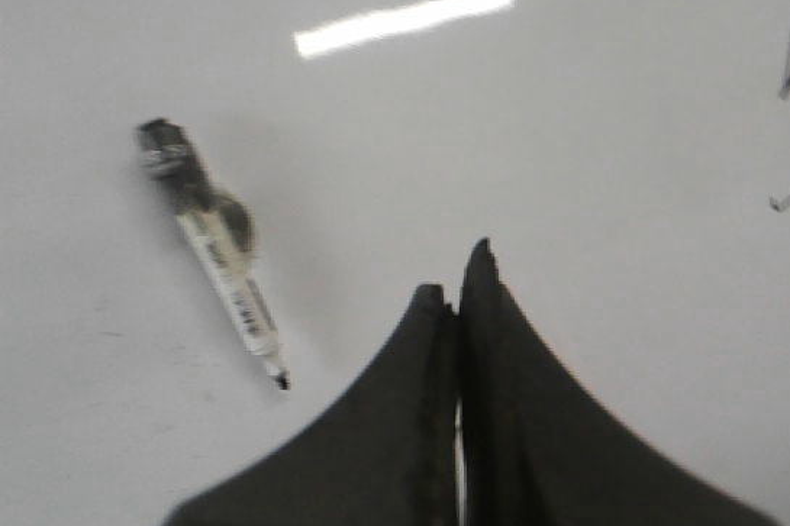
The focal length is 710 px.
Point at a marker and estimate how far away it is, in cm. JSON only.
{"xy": [213, 219], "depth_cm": 31.9}
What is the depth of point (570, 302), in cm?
41.1
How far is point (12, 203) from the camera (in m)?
0.288
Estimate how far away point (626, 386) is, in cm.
42.5
